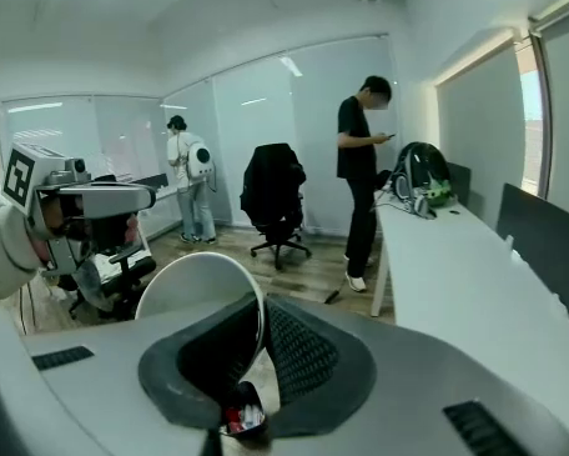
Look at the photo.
1. Find the depth of the surface at (323,186). I need it in m.
2.19
2. From the surface at (406,114), how far is the surface at (182,54) in m?
3.02
3. Can you tell me whether the black office chair near (276,194) or the surface at (253,76) is closer to the camera?
black office chair near (276,194)
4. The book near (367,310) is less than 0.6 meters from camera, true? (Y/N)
not in this picture
5. When you look at this picture and think about how far things are from the camera, which would you say is nearer, the person near (363,171) or the surface at (157,51)?
person near (363,171)
